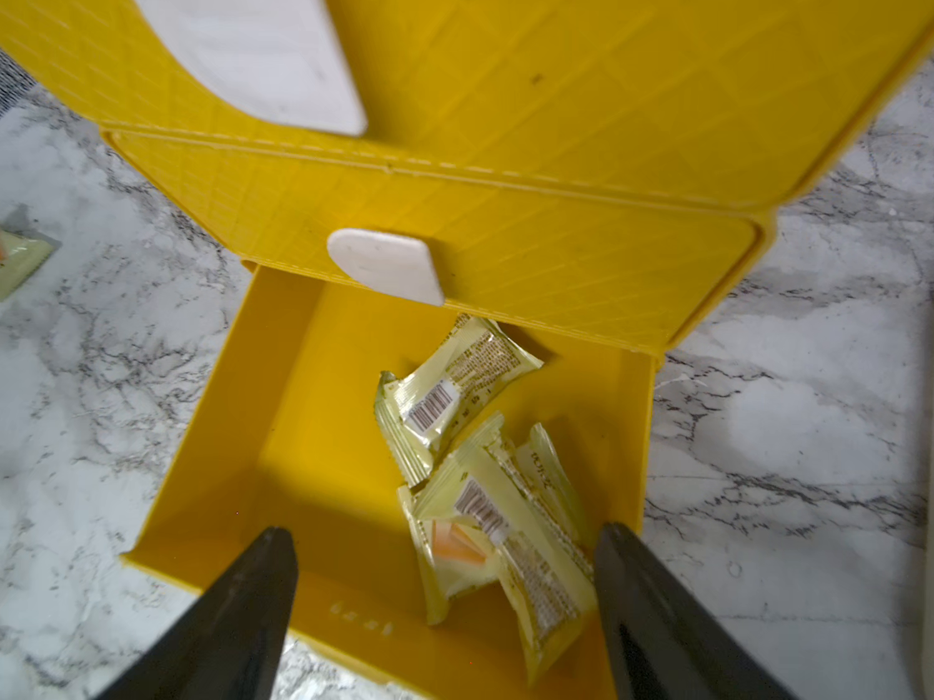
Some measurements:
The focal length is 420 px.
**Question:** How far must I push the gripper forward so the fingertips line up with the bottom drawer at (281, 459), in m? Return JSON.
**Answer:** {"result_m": 0.114}

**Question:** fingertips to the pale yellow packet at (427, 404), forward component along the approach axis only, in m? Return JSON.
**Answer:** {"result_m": 0.104}

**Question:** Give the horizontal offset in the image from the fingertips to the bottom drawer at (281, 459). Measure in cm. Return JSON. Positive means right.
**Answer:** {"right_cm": -9.2}

